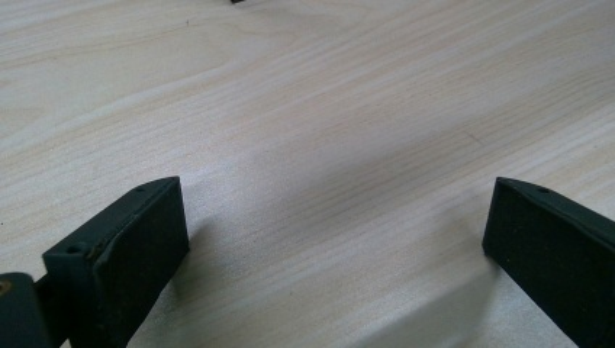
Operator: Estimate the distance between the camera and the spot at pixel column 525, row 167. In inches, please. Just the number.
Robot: 4.4
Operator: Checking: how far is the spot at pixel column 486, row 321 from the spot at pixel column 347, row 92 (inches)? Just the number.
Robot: 3.6
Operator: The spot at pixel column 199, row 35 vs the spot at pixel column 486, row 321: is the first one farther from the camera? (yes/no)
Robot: Yes
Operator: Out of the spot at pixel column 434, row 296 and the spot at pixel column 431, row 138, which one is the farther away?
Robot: spot at pixel column 431, row 138
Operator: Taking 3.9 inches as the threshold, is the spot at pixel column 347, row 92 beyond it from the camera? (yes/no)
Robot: Yes
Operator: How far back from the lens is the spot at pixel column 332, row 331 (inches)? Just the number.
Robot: 3.5
